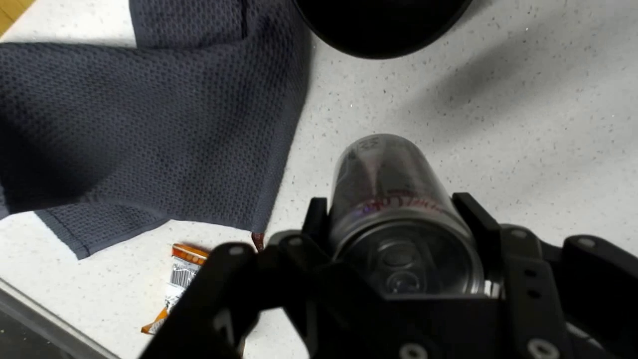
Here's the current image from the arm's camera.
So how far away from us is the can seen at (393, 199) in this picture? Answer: The depth is 4.9 in.
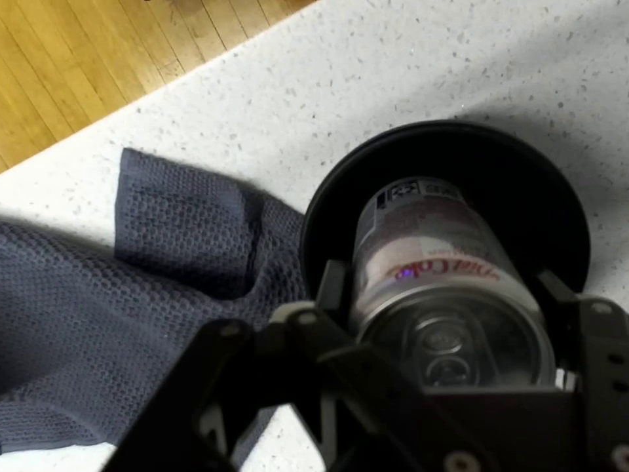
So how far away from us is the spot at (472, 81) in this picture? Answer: The depth is 8.7 in.
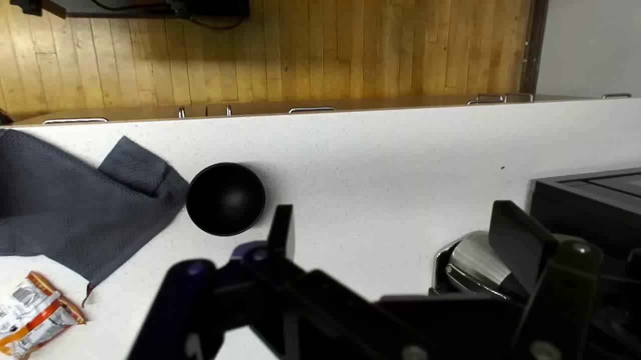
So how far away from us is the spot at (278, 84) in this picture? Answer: The depth is 55.0 in.
